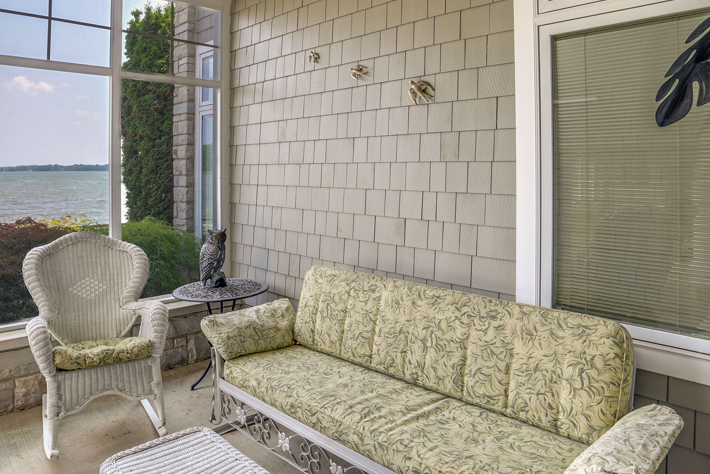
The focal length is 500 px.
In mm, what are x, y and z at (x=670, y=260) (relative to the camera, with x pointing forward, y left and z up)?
(2289, -1316, -88)

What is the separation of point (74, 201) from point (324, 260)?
1.93 metres

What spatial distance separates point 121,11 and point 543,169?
328cm

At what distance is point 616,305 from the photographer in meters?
2.44

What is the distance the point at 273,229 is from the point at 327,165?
80cm

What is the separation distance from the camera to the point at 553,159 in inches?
100

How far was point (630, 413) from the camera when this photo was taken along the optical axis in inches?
76.8

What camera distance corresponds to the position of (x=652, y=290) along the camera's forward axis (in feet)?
7.68

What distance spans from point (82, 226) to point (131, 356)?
134 cm

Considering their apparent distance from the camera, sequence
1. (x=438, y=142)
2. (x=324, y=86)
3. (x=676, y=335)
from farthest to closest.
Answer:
(x=324, y=86)
(x=438, y=142)
(x=676, y=335)

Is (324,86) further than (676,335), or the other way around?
(324,86)

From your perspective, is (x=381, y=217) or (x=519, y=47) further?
(x=381, y=217)

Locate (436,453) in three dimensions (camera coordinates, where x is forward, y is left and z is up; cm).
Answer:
(195, -29, -79)

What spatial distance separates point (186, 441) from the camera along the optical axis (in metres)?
1.97

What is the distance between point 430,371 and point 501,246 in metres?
0.75

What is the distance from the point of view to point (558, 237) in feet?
8.43

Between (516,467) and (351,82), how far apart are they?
2.46 metres

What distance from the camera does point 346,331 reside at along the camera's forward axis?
2.93 meters

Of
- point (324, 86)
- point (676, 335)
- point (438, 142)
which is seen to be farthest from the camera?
point (324, 86)

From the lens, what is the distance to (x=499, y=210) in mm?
2727

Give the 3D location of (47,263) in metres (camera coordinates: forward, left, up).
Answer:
(2.99, 1.94, -0.16)

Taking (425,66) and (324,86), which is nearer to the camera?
(425,66)

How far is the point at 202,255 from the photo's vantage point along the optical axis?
3686mm
